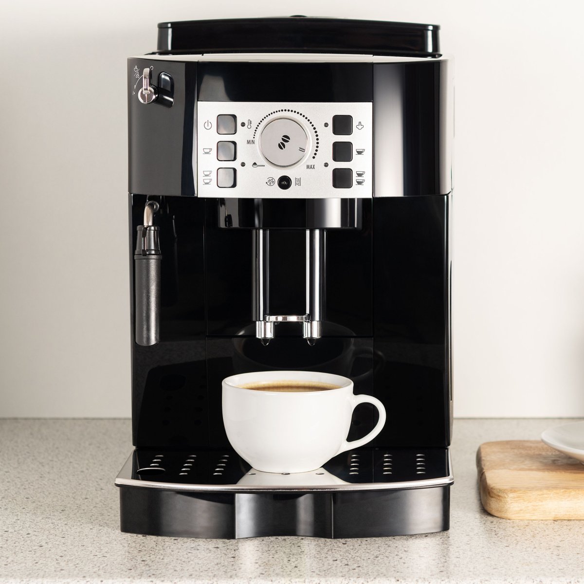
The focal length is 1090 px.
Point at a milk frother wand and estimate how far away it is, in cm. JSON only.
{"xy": [148, 278], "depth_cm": 78.9}
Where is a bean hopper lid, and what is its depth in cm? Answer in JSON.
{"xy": [300, 37], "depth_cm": 86.8}
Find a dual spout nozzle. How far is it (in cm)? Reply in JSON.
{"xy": [311, 287], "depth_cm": 82.2}
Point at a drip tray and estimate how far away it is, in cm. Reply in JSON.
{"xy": [283, 497], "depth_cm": 76.5}
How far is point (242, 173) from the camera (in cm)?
77.9
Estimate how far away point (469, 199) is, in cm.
111.2
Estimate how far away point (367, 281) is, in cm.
86.9
